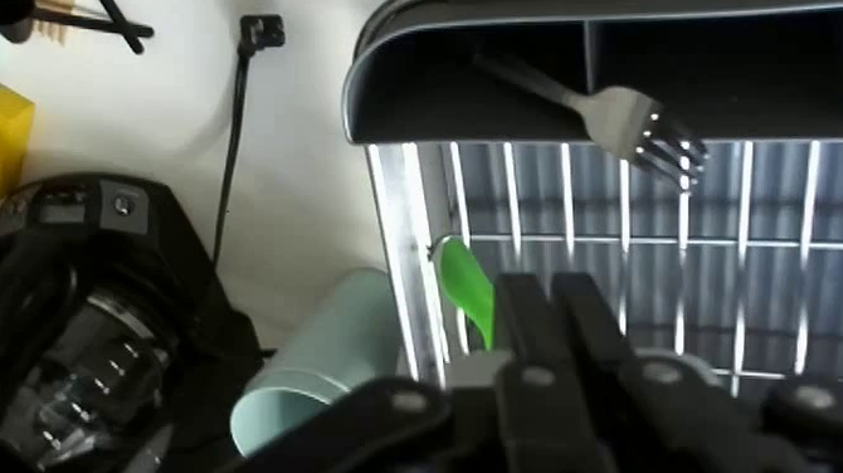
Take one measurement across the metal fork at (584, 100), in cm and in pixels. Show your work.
Actual size ≈ 10.5 cm
Edge pixels: (490, 52), (704, 163)
Size in the image = √((704 − 490)² + (163 − 52)²) = 241 px
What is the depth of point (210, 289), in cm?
67.6
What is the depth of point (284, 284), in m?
0.673
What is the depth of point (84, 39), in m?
0.604
